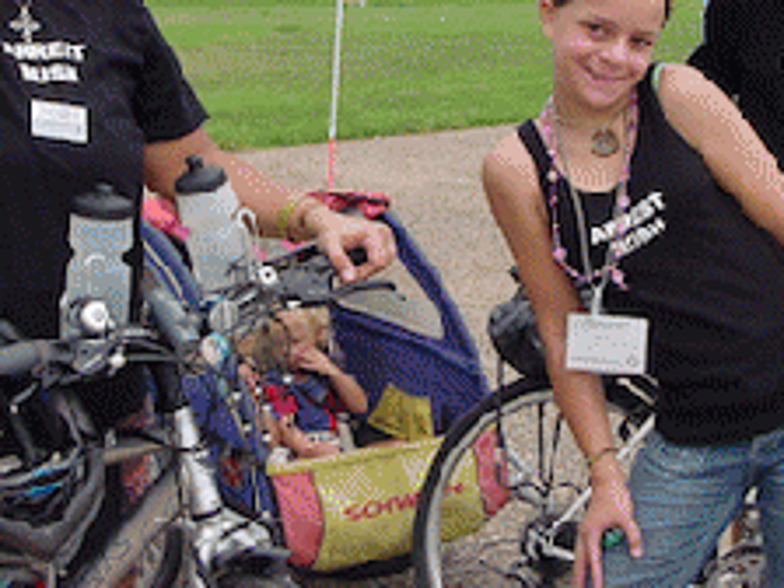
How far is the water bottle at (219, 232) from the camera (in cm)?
238.9
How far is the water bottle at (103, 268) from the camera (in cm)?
215.8
